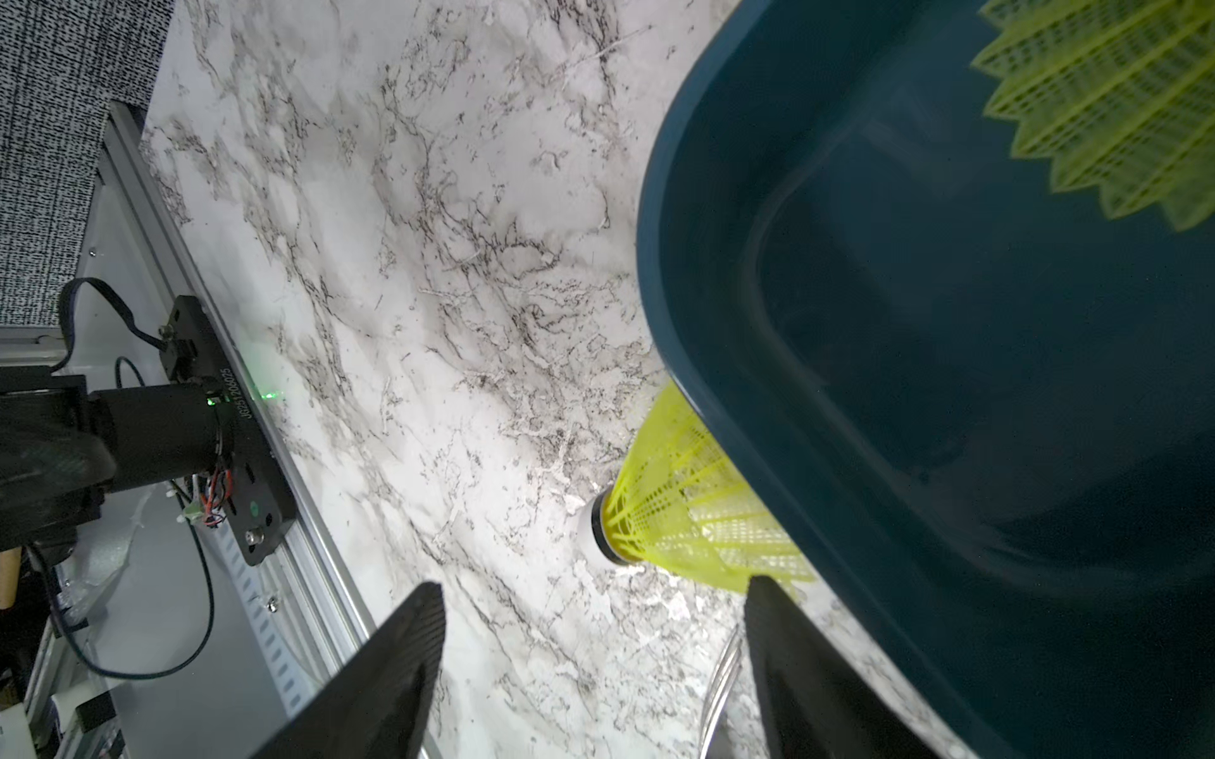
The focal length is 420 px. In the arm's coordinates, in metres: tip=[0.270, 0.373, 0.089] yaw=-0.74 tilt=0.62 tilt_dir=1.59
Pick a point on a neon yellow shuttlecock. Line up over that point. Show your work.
Neon yellow shuttlecock: pixel (1086, 69)
Spot straight below the gripper: (651, 542)
Gap right in the image: about 0.102 m
Gap up in the image: about 0.119 m
Image right, in the arm's axes = (cos(yaw), sin(yaw)) = (cos(-0.74), sin(-0.74)) = (0.738, -0.674)
Image up, in the arm's axes = (-sin(yaw), cos(yaw)) = (0.674, 0.738)
Move = gap right * image right + gap up * image up = 0.102 * (0.738, -0.674) + 0.119 * (0.674, 0.738) = (0.155, 0.019) m
Goal = tip + move = (0.270, 0.373) + (0.155, 0.019) = (0.425, 0.392) m
Length of the move = sqrt(0.155^2 + 0.019^2) = 0.156 m
Already lined up (within 0.02 m)? 0.156 >= 0.02, so no
